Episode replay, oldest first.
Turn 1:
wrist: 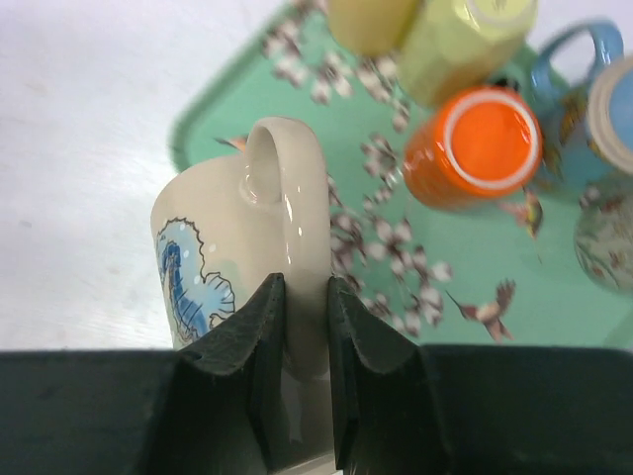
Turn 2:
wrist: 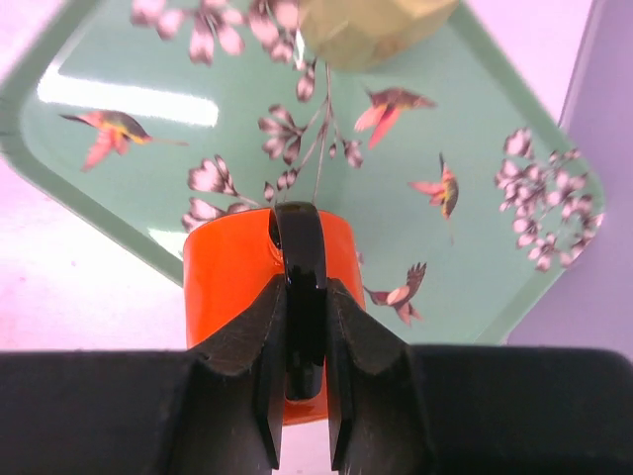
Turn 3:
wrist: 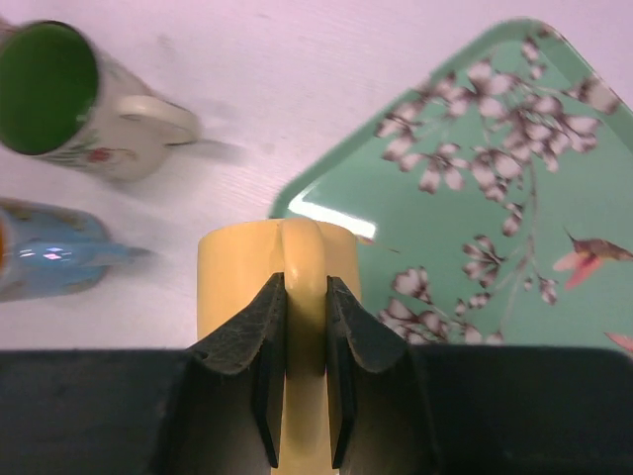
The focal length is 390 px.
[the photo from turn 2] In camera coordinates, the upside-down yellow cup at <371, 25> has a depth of 21.3 centimetres.
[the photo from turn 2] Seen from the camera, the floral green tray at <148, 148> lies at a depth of 28.4 centimetres.
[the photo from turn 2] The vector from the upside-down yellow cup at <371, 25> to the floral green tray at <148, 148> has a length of 17.6 centimetres.
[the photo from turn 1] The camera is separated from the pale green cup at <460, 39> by 26.7 centimetres.
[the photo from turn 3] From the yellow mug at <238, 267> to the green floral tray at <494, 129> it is 28.7 centimetres.
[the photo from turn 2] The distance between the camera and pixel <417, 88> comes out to 31.6 centimetres.
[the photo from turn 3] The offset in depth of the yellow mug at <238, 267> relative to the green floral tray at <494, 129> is -18.4 centimetres.
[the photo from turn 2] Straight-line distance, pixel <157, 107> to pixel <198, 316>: 18.6 centimetres.
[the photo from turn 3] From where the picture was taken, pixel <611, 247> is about 32.6 centimetres away.
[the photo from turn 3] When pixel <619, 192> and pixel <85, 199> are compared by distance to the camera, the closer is pixel <619, 192>.
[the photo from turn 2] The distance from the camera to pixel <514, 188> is 36.0 centimetres.
